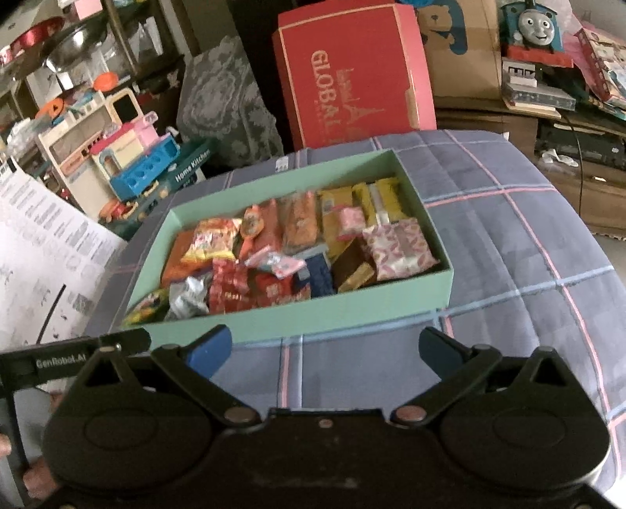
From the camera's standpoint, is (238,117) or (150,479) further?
(238,117)

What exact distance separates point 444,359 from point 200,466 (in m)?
0.09

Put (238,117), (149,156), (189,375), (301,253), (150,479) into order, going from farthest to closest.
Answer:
(238,117) > (149,156) > (301,253) > (189,375) > (150,479)

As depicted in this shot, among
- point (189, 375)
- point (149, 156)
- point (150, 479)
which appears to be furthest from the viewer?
point (149, 156)

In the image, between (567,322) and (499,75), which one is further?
(499,75)

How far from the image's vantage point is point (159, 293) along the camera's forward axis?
1.154 feet

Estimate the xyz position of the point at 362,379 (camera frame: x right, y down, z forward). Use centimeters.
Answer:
(3.5, 11.1, 25.1)

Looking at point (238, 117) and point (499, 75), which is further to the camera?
point (238, 117)

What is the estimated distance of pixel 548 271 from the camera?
10.34 inches

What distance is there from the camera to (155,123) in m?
0.97

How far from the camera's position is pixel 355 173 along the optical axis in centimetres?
42.2

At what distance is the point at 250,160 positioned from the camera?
42.59 inches

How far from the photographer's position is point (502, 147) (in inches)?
18.02

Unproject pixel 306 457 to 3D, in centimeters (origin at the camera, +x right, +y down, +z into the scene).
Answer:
(-0.3, 3.6, 4.4)

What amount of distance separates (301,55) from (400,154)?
1.125 feet

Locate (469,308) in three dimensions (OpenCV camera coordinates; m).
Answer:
(0.147, 0.050, 0.265)

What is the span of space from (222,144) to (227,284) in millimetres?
918

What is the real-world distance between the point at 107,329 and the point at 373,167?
502 millimetres

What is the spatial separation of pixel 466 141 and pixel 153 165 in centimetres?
95.1

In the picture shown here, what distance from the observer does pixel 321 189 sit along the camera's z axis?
0.44 m

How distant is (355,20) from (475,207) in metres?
0.48

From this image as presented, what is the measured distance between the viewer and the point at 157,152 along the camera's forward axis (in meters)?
0.86

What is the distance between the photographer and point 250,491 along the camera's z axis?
0.115ft
